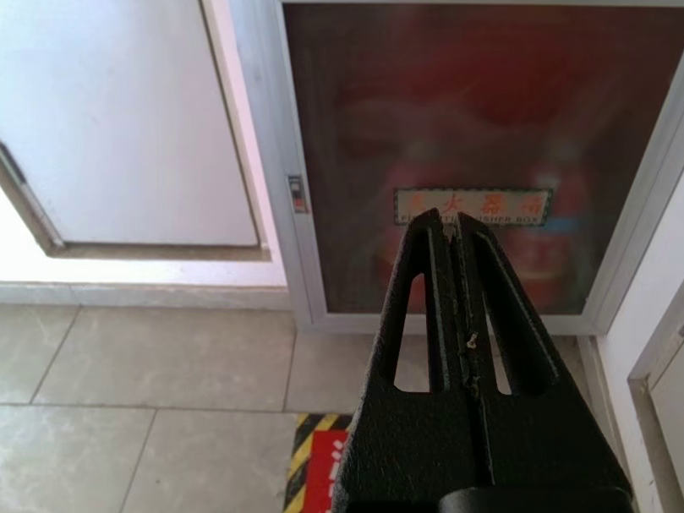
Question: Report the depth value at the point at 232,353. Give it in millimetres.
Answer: 1419 millimetres.

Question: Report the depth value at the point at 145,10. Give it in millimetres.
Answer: 985 millimetres.

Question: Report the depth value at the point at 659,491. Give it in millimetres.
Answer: 898 millimetres.

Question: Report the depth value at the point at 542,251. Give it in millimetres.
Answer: 1021 millimetres.

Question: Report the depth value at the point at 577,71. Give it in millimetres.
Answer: 751 millimetres.

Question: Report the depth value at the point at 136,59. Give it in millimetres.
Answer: 1057 millimetres.

